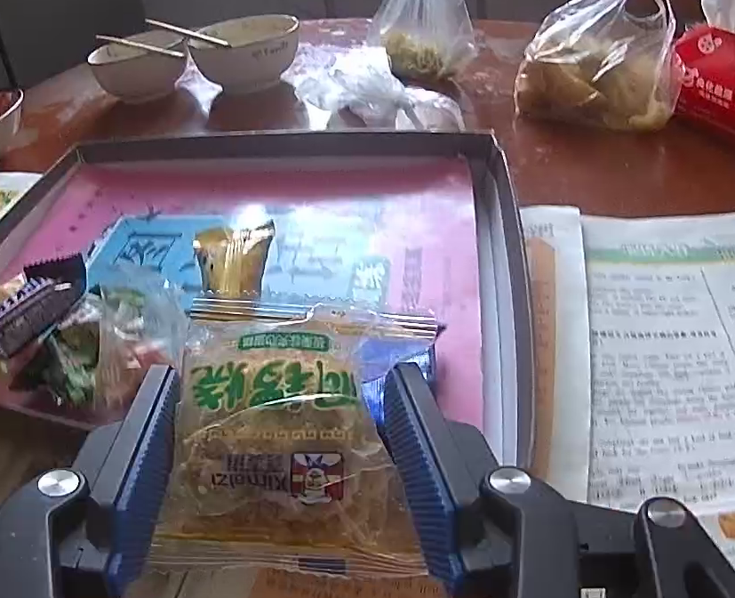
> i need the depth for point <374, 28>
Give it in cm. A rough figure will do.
50 centimeters
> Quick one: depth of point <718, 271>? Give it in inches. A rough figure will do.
11 inches
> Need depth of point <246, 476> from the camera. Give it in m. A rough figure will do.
0.10 meters
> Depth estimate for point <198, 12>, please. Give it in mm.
1247 millimeters
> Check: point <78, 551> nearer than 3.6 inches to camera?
yep
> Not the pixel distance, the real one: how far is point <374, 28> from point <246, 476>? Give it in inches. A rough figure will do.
20 inches
